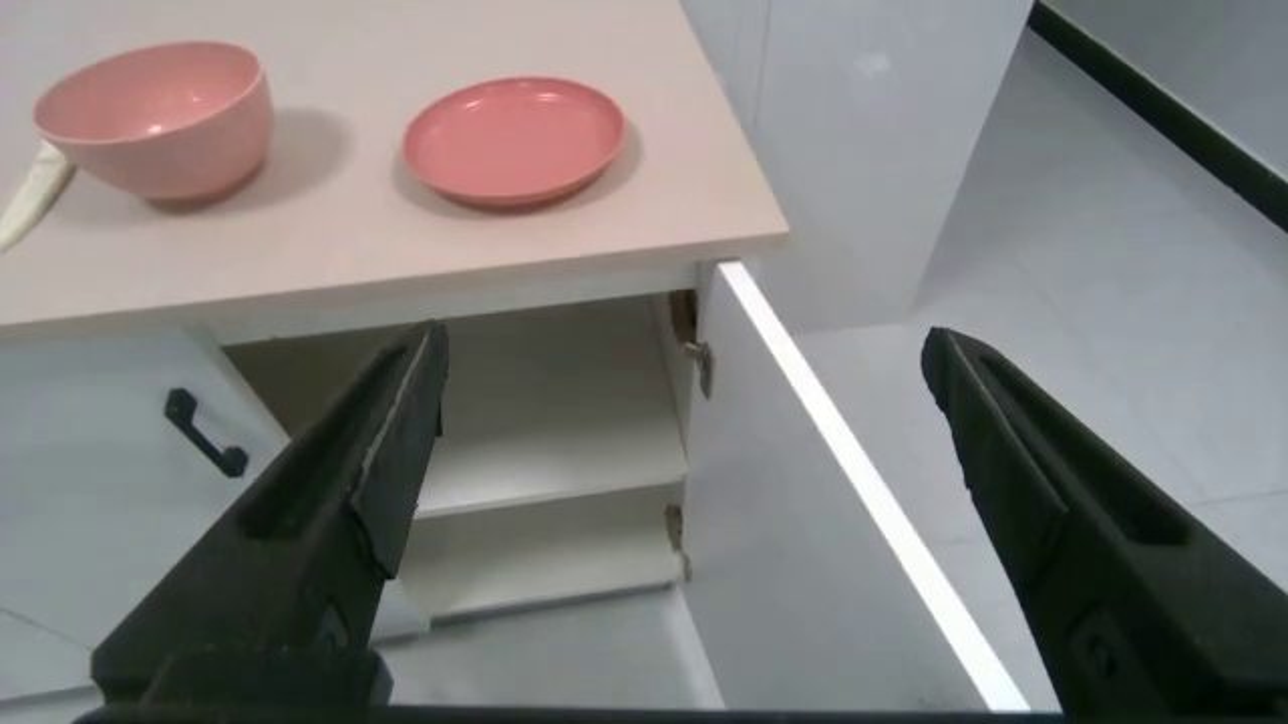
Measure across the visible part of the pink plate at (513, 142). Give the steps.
Physical span ≈ 17.2 cm
Edge pixels: (403, 150), (624, 134)
Span in the image = √((624 − 403)² + (150 − 134)²) = 222 px
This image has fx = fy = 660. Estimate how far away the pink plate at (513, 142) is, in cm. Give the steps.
Depth = focal length × physical span / span in the image = 660 × 17.2 / 222 = 51.1 cm
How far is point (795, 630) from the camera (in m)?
0.52
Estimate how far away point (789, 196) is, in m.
1.20
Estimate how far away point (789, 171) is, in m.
1.16
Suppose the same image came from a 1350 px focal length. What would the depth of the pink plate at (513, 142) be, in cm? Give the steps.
Depth = focal length × physical span / span in the image = 1350 × 17.2 / 222 = 104.6 cm
